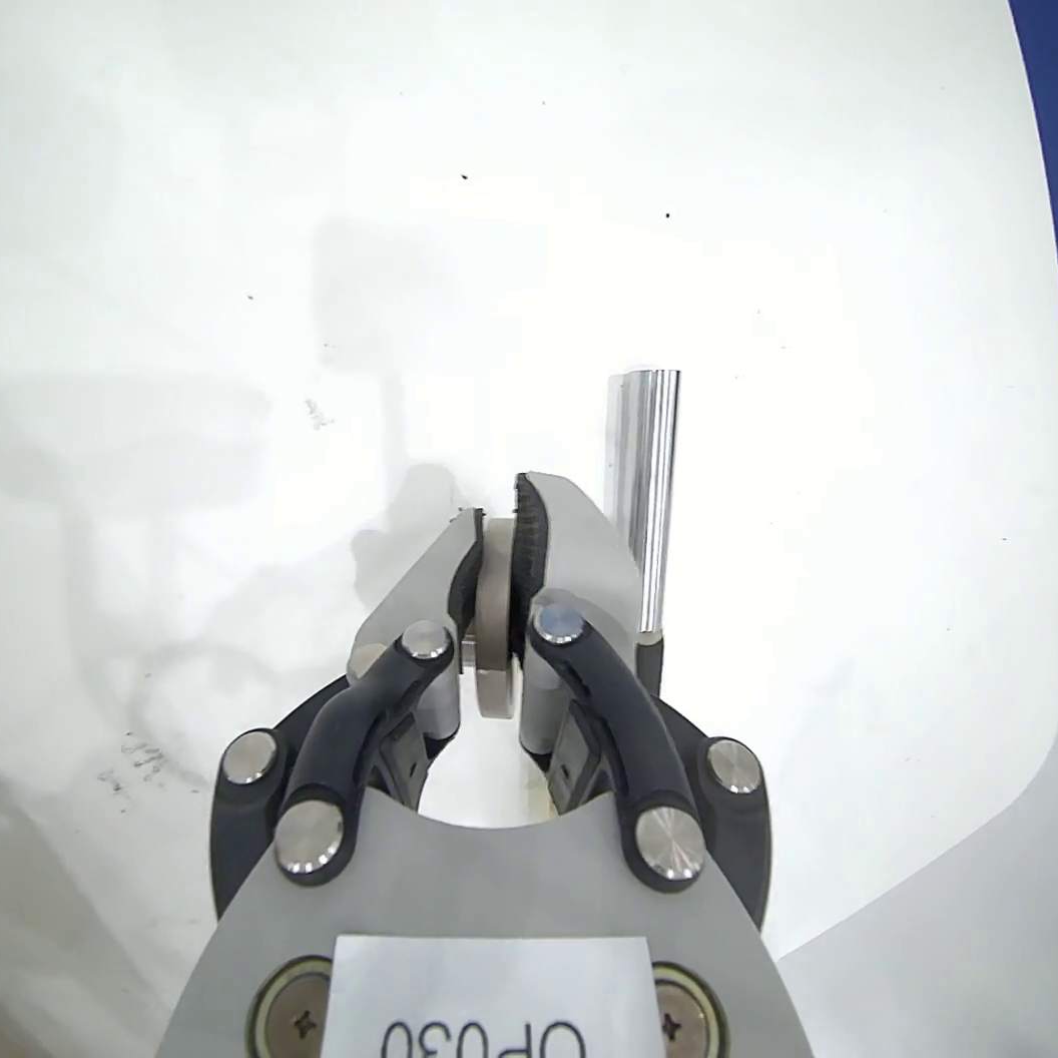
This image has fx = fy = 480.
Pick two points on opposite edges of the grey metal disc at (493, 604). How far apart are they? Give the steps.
Real size ≈ 4.6 cm
Edges: (493, 717), (494, 519)
Apparent size = sqrt((494 - 493)^2 + (717 - 519)^2) = 198 px
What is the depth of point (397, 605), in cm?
9.5
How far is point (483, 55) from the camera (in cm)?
12.8
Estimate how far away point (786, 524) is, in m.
0.182
